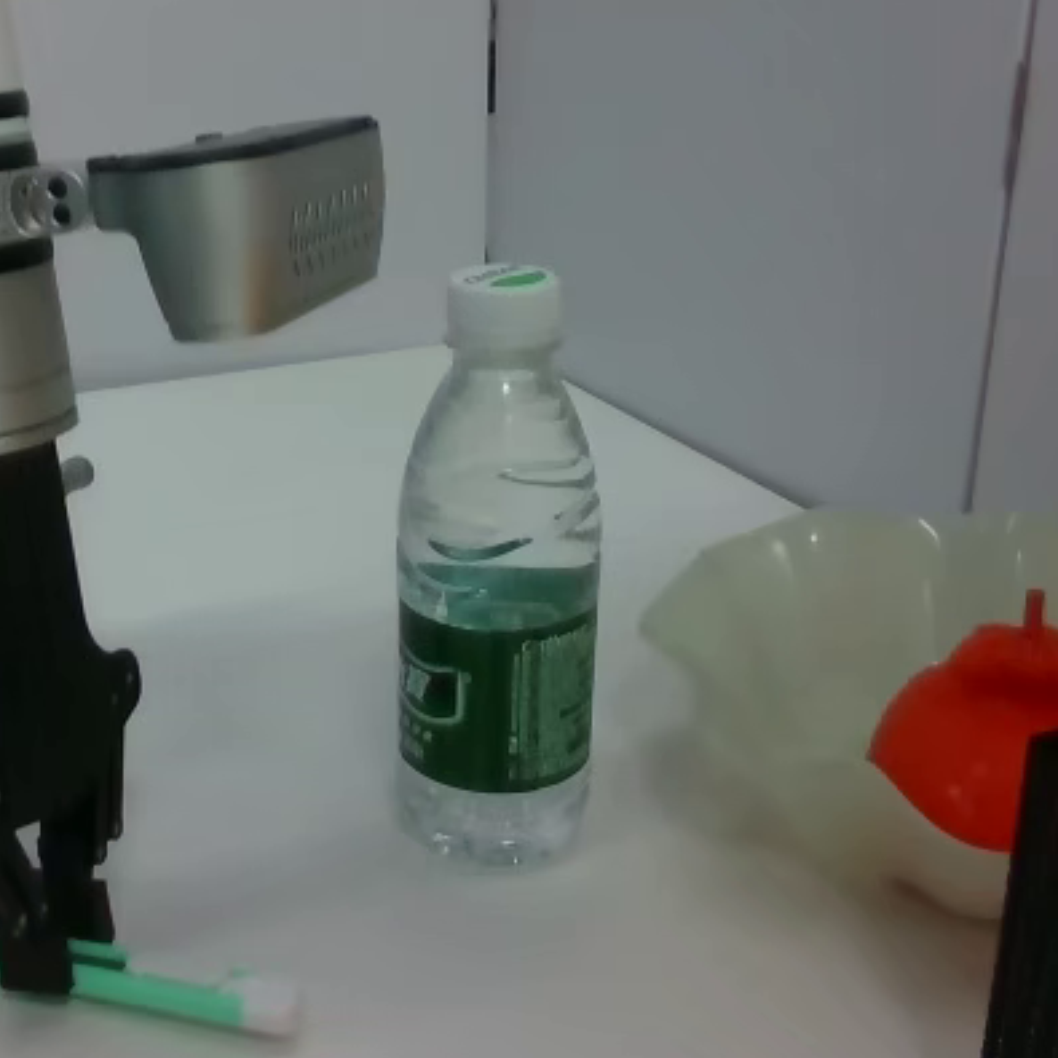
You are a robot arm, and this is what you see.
width of the upright bottle in scene	5.9 cm.
the upright bottle z distance from camera	45.9 cm.
the upright bottle estimated length	18.1 cm.
the upright bottle seen at (x=499, y=569) ↔ the art knife seen at (x=92, y=978) distance	15.7 cm.
